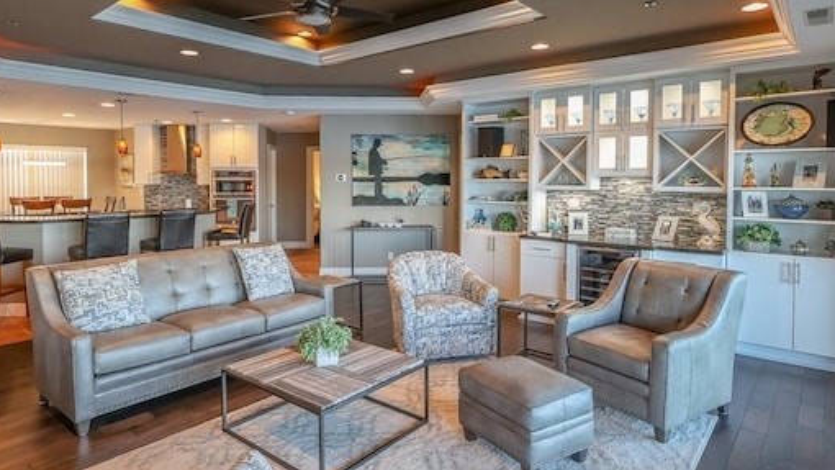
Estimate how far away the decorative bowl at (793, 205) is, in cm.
442.6
